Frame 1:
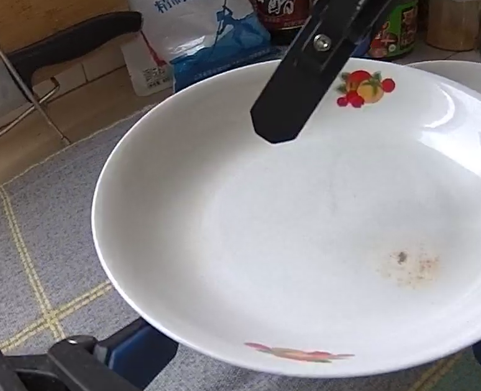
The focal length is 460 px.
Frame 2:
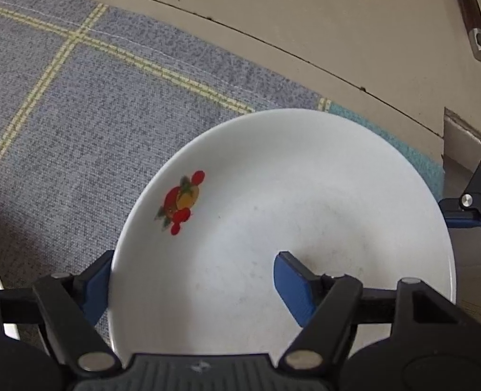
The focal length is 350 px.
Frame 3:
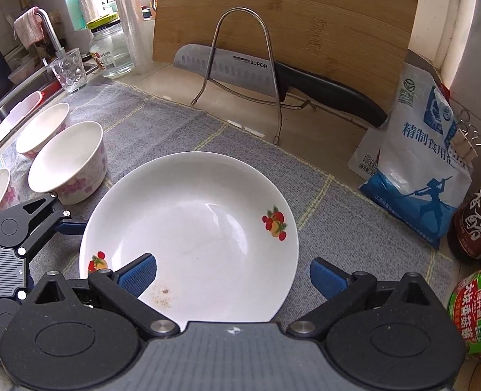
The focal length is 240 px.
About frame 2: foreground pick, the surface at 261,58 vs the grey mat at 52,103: grey mat at 52,103
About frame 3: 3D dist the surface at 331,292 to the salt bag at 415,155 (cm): 17.1
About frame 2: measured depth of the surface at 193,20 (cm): 20.8
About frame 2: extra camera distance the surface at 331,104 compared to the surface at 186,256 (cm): 5.9
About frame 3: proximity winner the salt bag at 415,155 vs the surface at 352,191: salt bag at 415,155
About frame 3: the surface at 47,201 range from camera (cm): 17.1
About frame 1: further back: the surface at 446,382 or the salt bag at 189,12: salt bag at 189,12
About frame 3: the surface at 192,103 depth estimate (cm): 32.6
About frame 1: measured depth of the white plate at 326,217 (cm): 18.0
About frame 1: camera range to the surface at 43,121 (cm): 42.4
